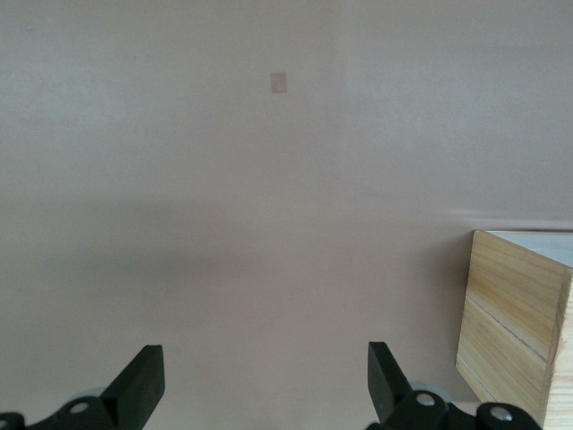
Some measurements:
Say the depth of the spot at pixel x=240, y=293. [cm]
That's 59.4 cm.
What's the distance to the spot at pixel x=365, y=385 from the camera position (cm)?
About 63.1 cm from the camera.
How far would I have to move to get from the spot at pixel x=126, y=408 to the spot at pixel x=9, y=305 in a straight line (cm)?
Roughly 65.0 cm.
